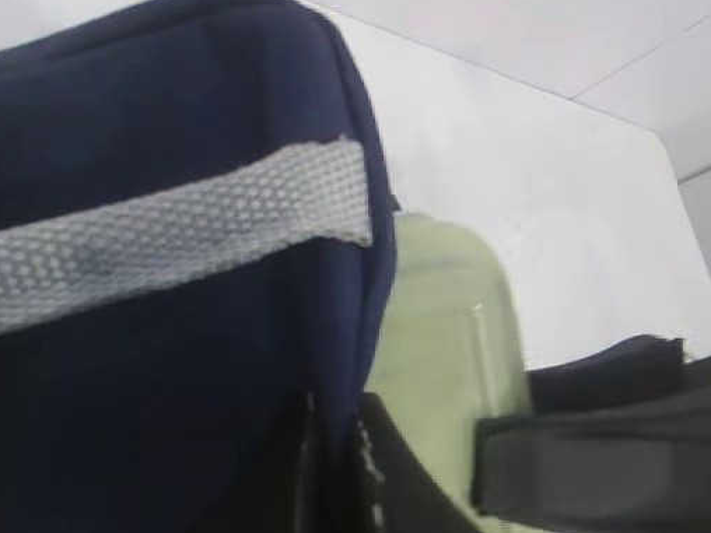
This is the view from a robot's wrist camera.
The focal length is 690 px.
How far back from the lens is the point at (445,115)?
Looks like 0.624 m.
Looking at this photo, is the point at (367,473) farther from the camera than the point at (466,168)? Return a boolean.
False
closest to cam between the point at (423,197) and the point at (700,150)?
The nearer one is the point at (423,197).
How far does the point at (666,171) lie from the point of view of this shot?
Approximately 0.886 m.
